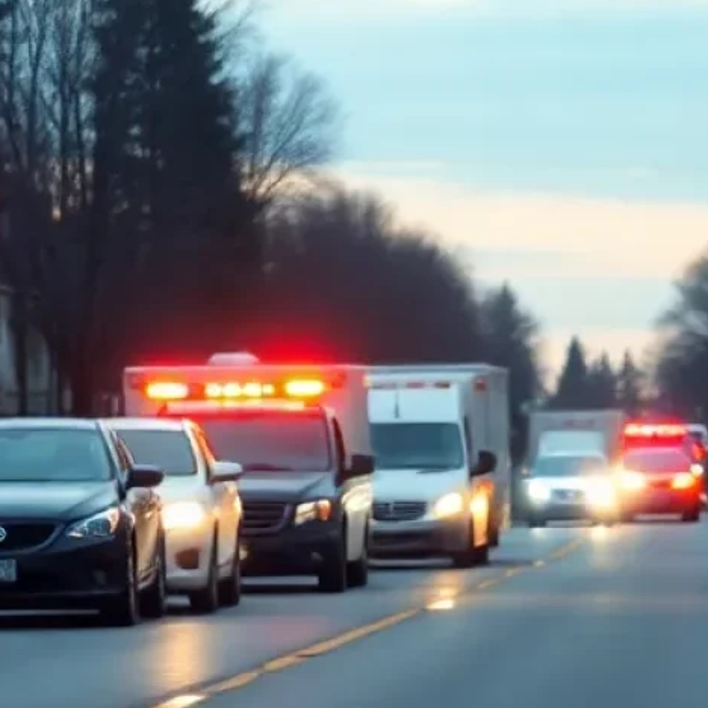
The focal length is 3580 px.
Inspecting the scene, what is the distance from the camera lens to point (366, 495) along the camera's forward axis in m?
38.5

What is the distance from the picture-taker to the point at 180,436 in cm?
3252

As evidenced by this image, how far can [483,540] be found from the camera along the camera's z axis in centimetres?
4592

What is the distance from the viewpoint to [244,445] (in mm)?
37708

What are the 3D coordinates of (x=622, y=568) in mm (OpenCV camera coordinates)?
(3302, 2632, 44031)

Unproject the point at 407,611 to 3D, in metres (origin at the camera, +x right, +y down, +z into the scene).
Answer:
(0.45, 2.17, 30.13)

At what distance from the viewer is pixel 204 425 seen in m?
38.3

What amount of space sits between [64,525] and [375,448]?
747 inches

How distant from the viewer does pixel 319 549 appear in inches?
1399

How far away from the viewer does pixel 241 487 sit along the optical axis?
120 feet

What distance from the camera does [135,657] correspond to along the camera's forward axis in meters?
23.2

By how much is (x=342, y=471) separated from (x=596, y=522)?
42.0 meters

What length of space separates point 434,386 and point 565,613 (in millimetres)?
17209

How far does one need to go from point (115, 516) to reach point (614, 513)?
5020cm

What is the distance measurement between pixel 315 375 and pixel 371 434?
7050 mm

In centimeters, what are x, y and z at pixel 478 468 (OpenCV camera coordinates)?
(159, 146, 4564)

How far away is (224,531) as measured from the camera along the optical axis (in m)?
31.9
